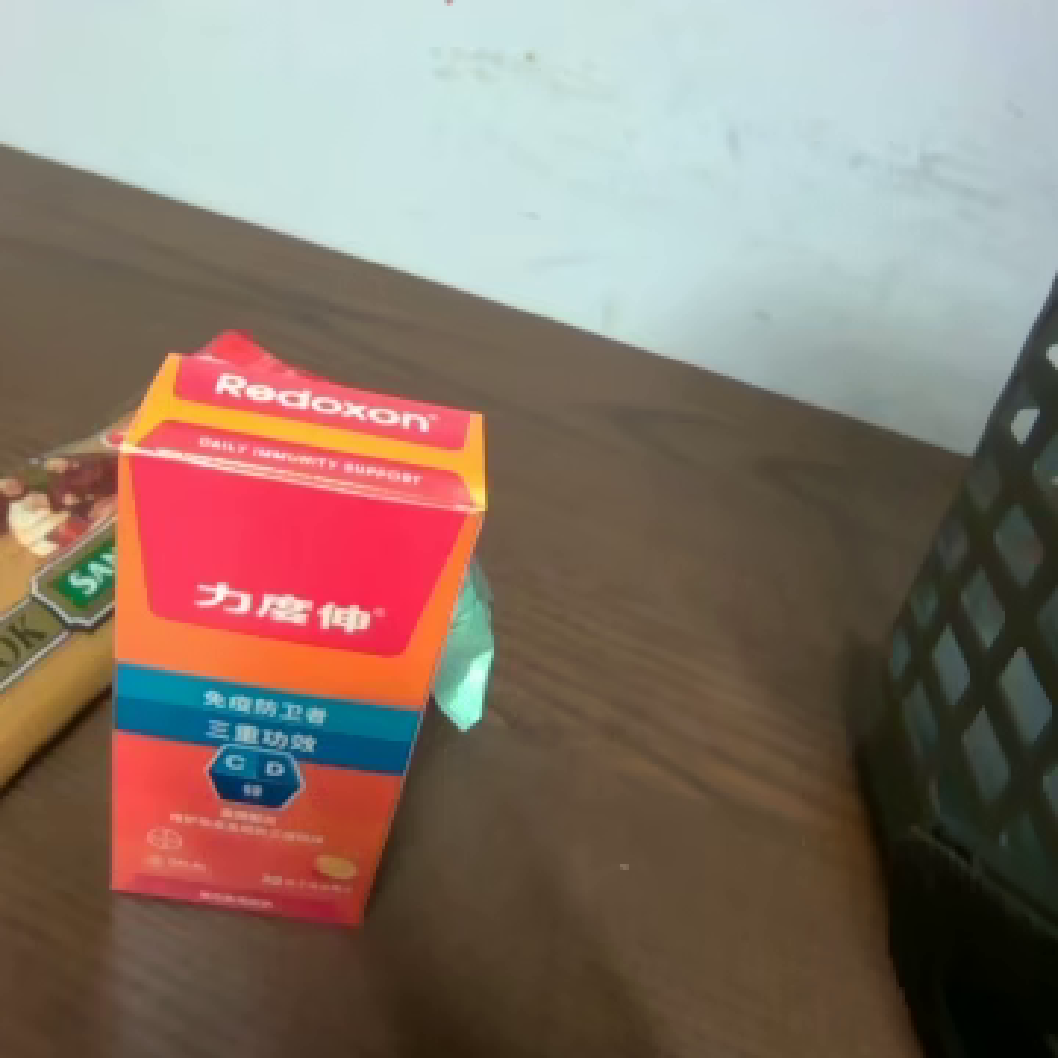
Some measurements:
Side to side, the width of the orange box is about 7 cm.
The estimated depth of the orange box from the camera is 20 cm.
